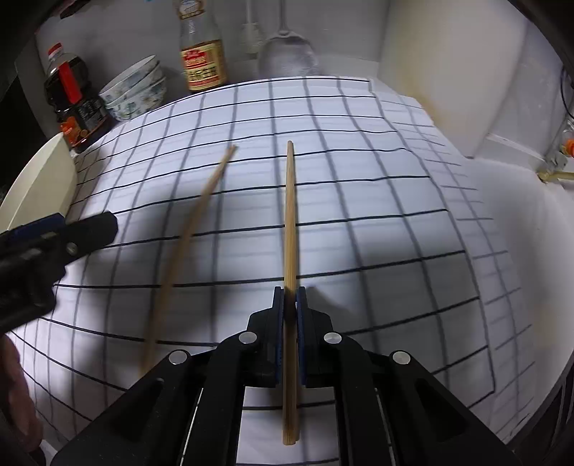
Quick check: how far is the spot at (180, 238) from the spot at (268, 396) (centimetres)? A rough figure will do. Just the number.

12

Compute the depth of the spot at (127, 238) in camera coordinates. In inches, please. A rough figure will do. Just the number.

6

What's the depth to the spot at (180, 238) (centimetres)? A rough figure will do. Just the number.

15

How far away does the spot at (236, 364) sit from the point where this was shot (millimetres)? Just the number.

62

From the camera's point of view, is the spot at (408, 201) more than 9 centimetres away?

Yes.

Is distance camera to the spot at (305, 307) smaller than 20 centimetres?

Yes.

